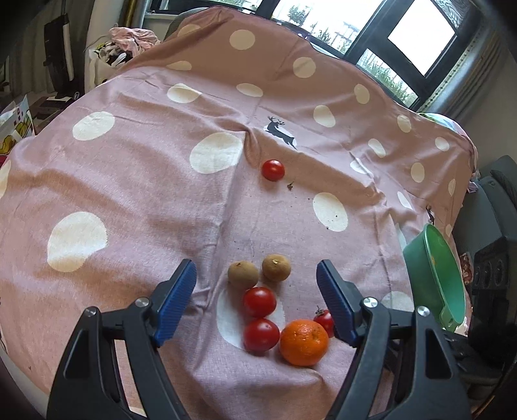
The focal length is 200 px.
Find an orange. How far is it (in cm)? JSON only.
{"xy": [304, 340], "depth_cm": 12.4}
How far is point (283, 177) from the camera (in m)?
0.278
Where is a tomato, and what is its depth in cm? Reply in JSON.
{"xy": [261, 333], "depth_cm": 12.9}
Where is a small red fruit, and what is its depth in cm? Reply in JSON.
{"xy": [273, 171], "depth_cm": 25.5}
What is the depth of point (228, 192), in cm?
18.5
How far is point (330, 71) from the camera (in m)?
0.438
